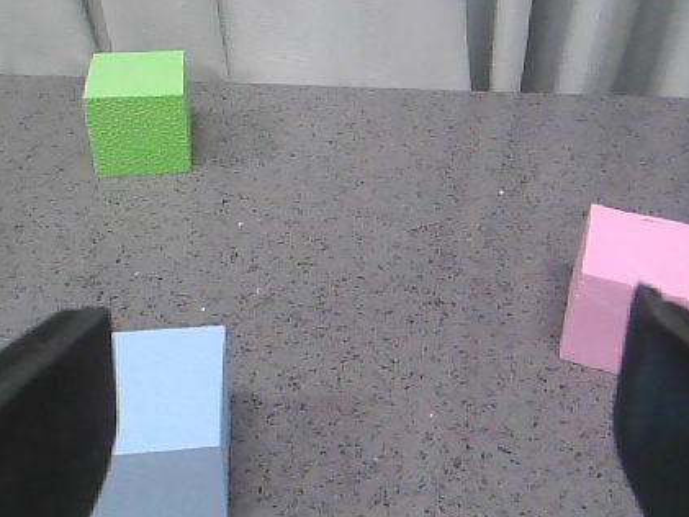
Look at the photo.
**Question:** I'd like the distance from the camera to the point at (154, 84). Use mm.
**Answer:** Depth: 508 mm.

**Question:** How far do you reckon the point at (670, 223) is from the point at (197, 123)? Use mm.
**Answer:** The distance is about 336 mm.

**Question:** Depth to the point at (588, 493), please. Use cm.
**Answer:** Depth: 36.4 cm.

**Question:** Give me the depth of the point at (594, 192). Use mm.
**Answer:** Somewhere near 535 mm.

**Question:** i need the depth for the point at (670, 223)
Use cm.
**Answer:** The point at (670, 223) sits about 41.4 cm away.

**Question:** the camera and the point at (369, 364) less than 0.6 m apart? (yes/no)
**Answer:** Yes

